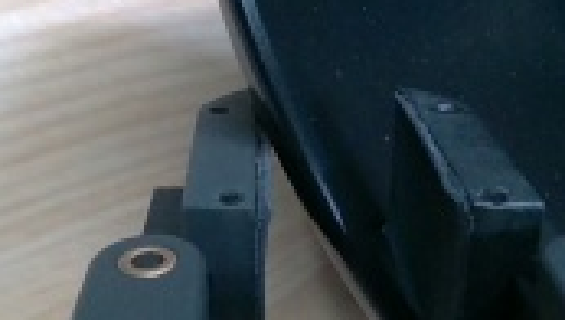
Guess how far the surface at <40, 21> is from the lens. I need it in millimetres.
approx. 204 millimetres
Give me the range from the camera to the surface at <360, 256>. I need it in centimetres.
approx. 9.5 centimetres
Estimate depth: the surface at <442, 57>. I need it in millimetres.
approx. 177 millimetres
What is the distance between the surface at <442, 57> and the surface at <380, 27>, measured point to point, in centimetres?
approx. 2.1 centimetres
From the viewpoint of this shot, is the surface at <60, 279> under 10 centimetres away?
no
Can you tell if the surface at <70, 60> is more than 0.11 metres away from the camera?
yes
